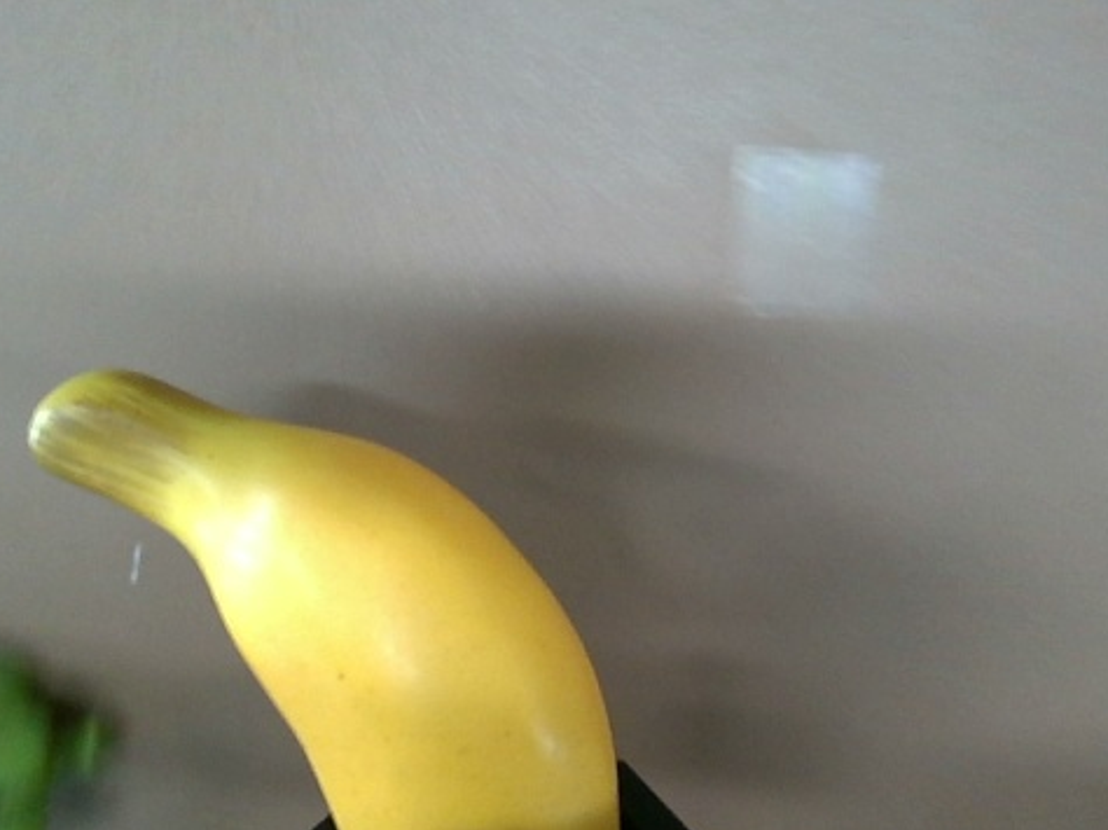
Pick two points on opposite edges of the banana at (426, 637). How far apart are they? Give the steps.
True span: about 3.7 cm
Endpoints: (289, 724), (534, 570)
Span in the image = sqrt((534 - 289)^2 + (724 - 570)^2) = 289 px
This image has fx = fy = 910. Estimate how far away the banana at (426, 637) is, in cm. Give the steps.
Distance from the camera = focal length * true span / span in the image = 910 * 3.7 / 289 = 11.7 cm
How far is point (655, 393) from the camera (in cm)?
18.2
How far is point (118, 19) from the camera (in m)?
0.171
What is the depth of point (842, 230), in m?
0.173
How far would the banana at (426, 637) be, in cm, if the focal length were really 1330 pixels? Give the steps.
Distance from the camera = focal length * true span / span in the image = 1330 * 3.7 / 289 = 17.0 cm
